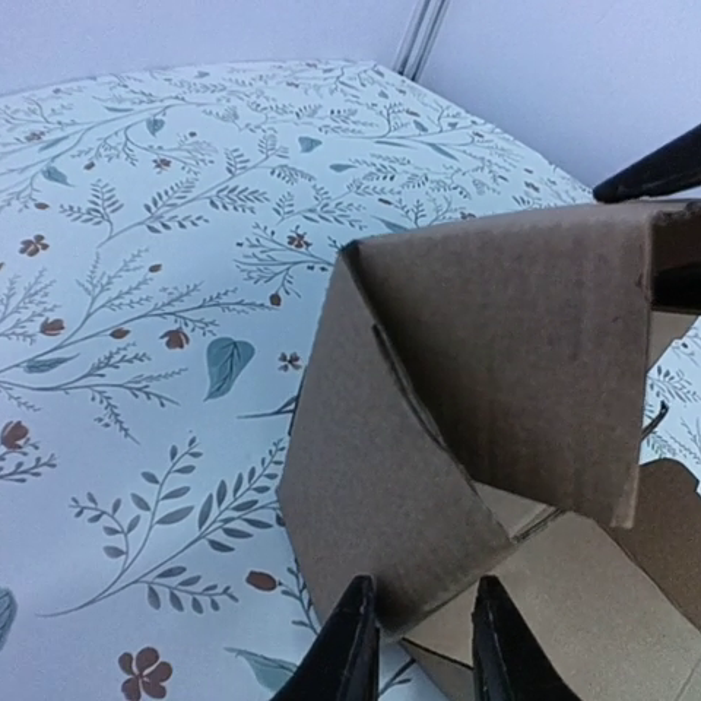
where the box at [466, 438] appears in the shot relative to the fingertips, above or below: above
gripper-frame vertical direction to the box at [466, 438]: up
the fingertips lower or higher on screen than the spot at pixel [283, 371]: lower
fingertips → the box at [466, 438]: 38 millimeters
